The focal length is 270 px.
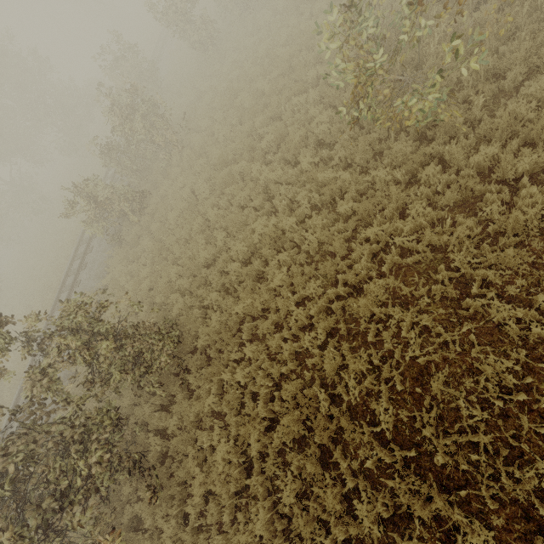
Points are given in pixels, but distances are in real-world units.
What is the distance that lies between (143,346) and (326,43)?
1255 cm

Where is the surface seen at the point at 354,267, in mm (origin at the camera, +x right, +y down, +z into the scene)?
(1861, -106, 6172)

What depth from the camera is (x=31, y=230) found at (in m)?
29.5

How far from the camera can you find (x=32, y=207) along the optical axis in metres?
23.5

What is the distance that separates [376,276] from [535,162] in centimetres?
347

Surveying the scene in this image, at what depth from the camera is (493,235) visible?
5.17m

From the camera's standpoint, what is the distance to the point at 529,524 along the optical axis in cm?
366

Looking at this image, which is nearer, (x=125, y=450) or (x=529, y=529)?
(x=529, y=529)

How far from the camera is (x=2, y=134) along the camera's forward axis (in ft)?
69.7

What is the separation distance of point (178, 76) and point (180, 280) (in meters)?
17.2

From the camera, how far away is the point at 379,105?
7645 millimetres

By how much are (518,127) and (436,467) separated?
20.8 feet

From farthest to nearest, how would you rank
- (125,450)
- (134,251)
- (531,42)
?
(134,251)
(125,450)
(531,42)

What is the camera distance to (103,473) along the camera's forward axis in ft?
18.5

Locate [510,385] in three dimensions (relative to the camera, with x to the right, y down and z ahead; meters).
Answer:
(3.46, 1.65, 3.95)

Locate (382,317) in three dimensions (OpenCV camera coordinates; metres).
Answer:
(2.24, 0.92, 5.49)

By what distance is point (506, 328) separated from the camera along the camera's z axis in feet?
14.9

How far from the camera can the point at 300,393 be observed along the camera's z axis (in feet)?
18.2

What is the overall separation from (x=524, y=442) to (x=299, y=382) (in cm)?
375

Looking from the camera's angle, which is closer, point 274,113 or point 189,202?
point 274,113

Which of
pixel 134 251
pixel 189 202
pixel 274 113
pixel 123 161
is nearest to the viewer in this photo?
pixel 274 113

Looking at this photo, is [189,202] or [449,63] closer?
[449,63]

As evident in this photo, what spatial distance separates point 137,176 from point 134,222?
2.94 m
